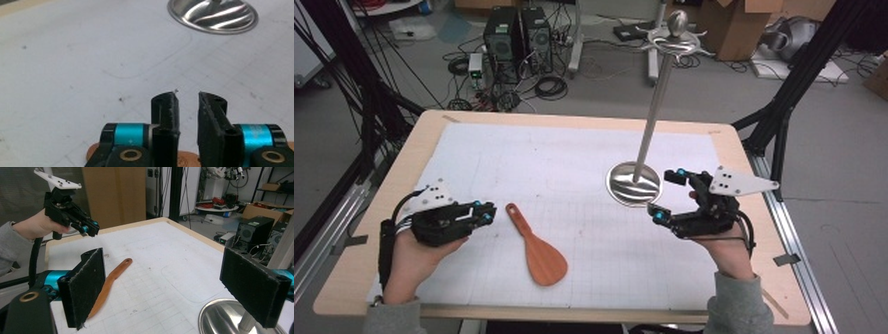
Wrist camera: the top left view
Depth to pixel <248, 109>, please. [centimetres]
Depth: 26.8 cm.
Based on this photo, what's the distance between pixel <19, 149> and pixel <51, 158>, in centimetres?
Best guess: 3.0 cm.
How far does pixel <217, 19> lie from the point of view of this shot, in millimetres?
399 mm or so.
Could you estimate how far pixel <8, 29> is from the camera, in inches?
Close to 14.5 in.
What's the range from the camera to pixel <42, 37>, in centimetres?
It's about 35.5 cm away.
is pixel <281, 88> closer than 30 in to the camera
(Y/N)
Y
